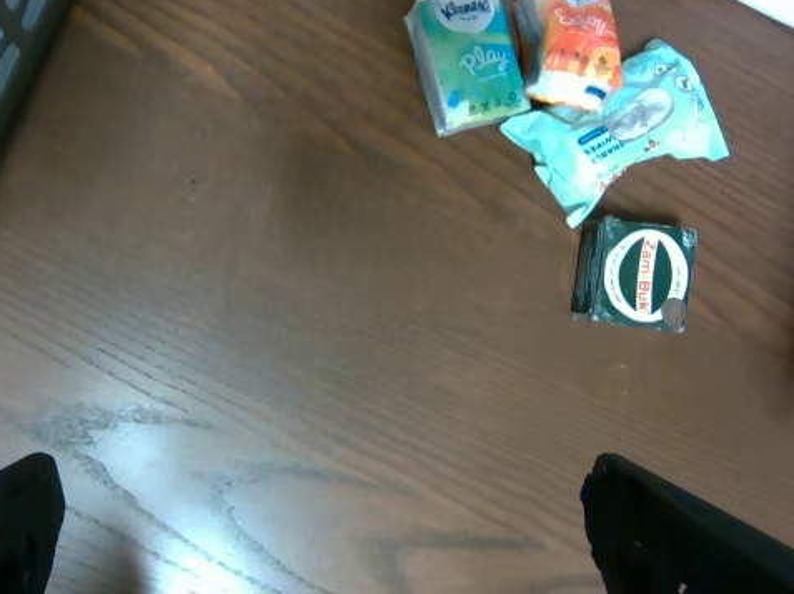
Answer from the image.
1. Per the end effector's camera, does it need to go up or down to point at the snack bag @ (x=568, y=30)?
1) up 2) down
1
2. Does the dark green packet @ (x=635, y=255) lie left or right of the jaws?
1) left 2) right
2
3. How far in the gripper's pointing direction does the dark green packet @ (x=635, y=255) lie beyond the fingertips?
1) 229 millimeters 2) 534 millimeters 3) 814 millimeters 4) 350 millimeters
1
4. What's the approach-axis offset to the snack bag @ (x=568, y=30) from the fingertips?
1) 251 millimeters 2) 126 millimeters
1
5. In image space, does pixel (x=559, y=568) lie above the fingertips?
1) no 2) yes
1
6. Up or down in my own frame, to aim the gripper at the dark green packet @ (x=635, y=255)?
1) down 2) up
1
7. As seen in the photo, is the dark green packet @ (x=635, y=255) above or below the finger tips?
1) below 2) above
2
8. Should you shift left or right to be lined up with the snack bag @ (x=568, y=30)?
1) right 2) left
1
